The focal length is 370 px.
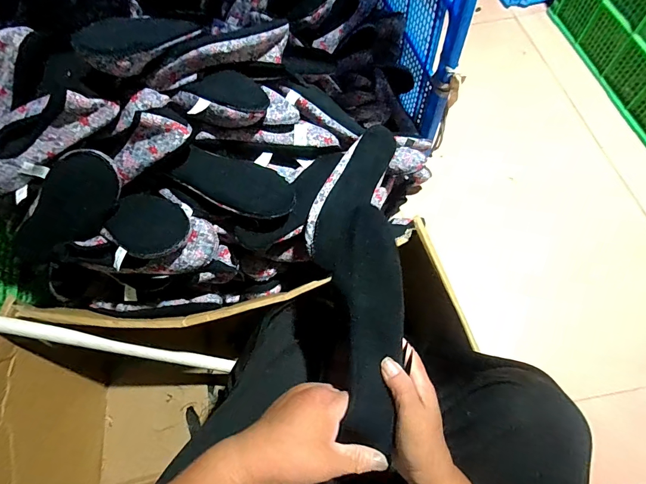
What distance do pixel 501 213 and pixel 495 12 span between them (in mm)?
791

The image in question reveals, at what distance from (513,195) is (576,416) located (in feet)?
3.237

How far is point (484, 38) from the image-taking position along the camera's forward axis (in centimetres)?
136.0

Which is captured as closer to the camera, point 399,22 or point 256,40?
point 256,40

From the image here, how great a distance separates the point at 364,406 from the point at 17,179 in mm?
562

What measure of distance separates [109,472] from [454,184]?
126.1 centimetres

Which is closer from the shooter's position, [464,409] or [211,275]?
[464,409]

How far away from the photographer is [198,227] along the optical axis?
0.549 m

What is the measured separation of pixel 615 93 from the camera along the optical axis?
1166 millimetres

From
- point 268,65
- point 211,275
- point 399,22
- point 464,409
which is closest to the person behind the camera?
point 464,409

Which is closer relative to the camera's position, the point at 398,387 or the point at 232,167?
the point at 398,387

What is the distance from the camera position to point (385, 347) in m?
0.366

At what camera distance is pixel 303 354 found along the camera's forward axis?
0.464 m

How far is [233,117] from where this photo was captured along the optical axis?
565 mm

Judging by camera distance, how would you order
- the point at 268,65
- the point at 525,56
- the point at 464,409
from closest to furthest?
the point at 464,409 → the point at 268,65 → the point at 525,56

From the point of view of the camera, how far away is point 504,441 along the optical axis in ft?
1.280

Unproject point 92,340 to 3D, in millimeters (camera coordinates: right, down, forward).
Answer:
(-401, 171, 630)

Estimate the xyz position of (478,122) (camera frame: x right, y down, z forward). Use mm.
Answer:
(583, -449, 1386)

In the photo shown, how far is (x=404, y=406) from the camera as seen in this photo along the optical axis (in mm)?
348

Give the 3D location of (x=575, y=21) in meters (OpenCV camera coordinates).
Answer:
(0.873, -0.762, 1.281)

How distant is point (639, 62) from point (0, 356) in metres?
1.692

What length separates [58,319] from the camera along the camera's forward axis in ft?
1.993

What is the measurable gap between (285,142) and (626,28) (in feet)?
3.888
